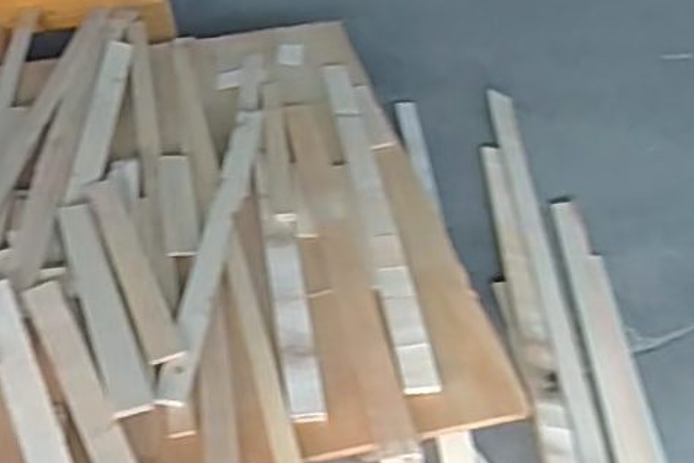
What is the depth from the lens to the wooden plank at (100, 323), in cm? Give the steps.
Edges: (67, 206), (137, 413)
Physical size parallel to the image plane ≈ 32.6 cm
Size in the image = √((137 - 67)² + (413 - 206)²) = 219 px
Focal length ≈ 830 px
Depth = focal length × physical size / size in the image = 830 × 32.6 / 219 = 123.6 cm
